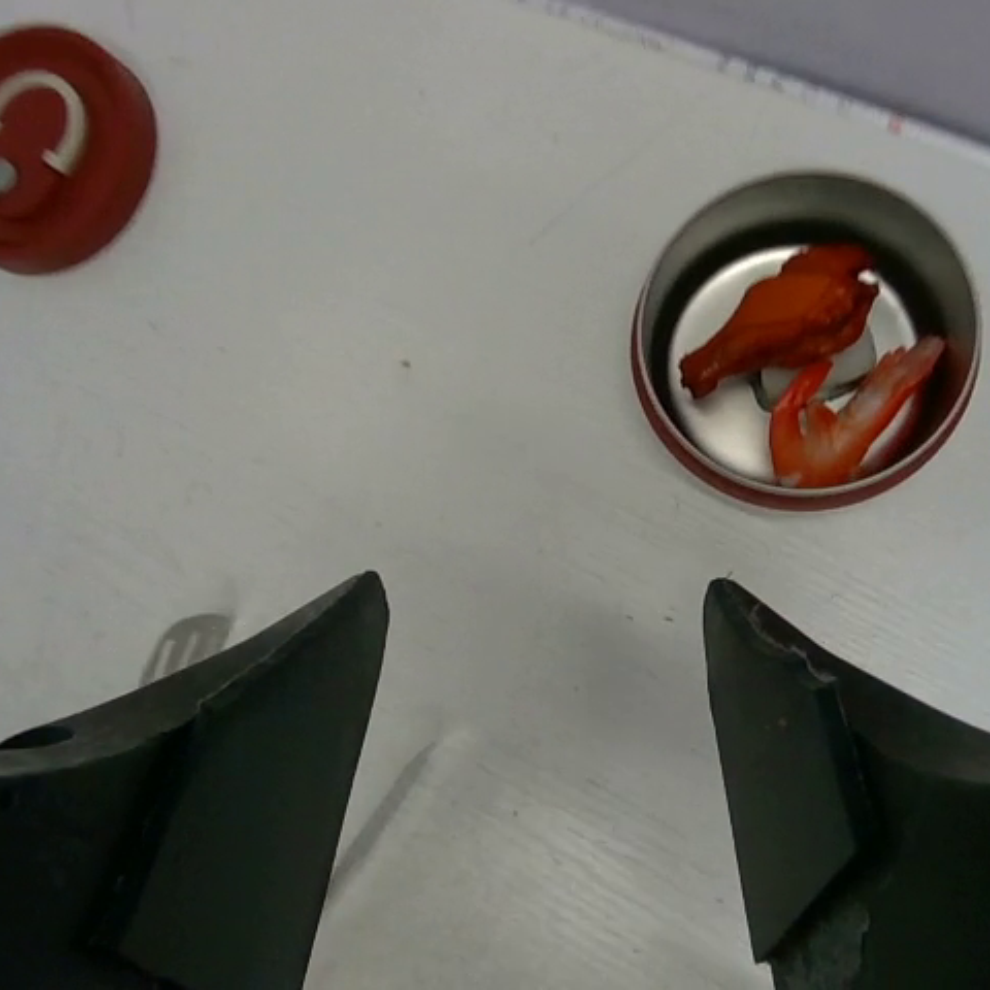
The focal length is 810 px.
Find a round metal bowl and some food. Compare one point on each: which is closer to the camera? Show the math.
Round metal bowl: pixel (747, 232), depth ≈ 29.8 cm
Food: pixel (803, 314), depth ≈ 26.0 cm
Depths: 26.0 < 29.8
Answer: food
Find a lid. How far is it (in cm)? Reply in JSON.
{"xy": [36, 128], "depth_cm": 37.9}
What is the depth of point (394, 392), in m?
0.348
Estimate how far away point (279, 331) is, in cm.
36.1
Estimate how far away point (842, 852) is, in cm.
7.6
